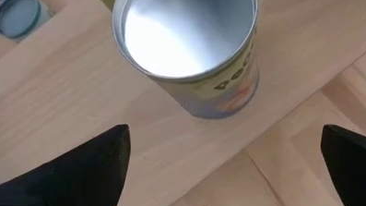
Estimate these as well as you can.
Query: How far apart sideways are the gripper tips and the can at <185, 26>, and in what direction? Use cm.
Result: Best guess: 1.8 cm to the left.
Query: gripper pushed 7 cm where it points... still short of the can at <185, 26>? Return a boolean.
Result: false
